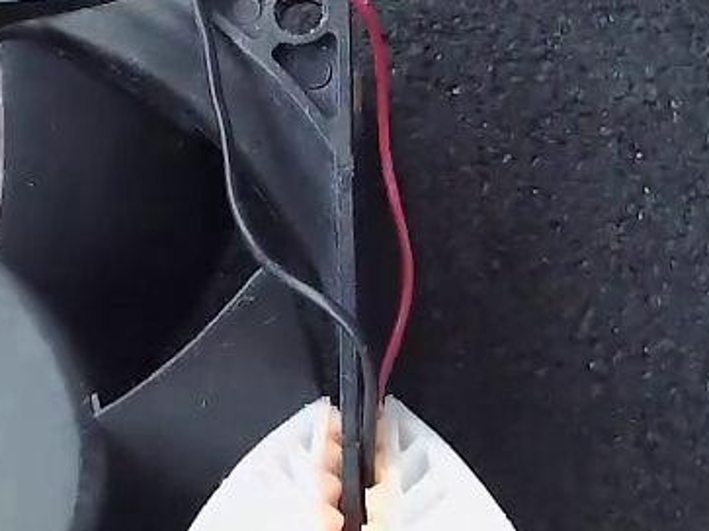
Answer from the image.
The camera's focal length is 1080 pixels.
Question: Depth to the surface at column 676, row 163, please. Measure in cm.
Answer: about 14 cm

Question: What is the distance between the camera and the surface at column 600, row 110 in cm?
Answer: about 14 cm

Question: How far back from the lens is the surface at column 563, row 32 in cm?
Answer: about 15 cm

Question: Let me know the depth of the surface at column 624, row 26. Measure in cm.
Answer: about 15 cm

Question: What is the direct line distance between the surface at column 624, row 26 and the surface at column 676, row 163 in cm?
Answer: about 2 cm

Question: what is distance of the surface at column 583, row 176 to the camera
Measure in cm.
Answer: about 14 cm

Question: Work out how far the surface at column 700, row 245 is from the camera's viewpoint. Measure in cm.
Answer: about 14 cm

